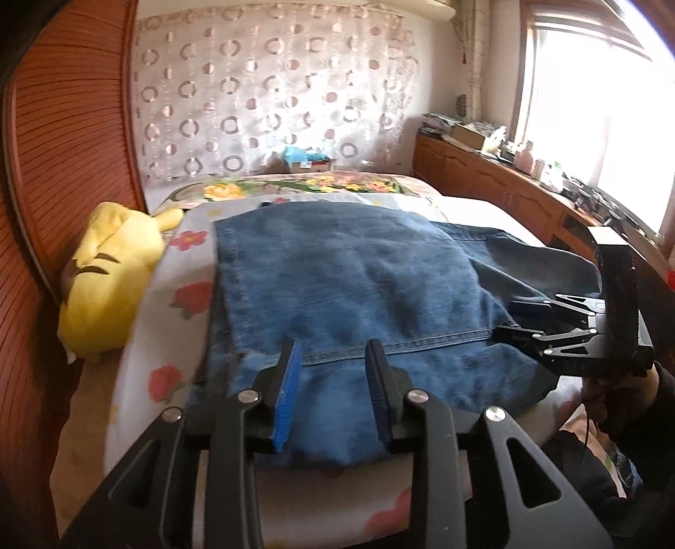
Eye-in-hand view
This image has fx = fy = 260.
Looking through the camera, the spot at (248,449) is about 5.8 centimeters away.
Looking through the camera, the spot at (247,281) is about 20.2 centimeters away.
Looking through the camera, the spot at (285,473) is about 12.6 centimeters away.
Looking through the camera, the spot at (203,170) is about 172.0 centimeters away.
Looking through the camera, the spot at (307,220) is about 24.0 centimeters away.
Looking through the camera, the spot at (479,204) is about 51.8 centimeters away.
